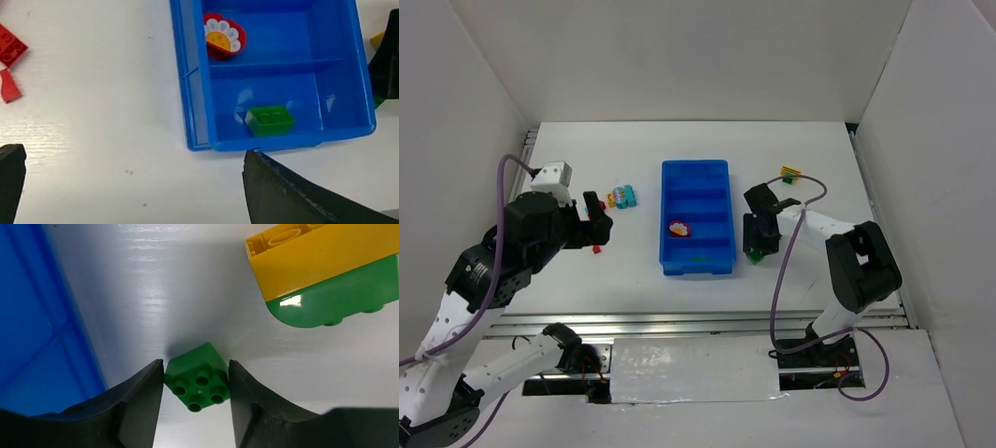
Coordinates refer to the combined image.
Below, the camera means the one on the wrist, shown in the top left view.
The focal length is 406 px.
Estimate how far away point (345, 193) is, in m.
0.512
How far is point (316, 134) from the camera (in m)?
0.420
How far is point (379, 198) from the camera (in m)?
0.523
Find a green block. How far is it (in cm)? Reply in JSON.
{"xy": [269, 119], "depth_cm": 46.4}
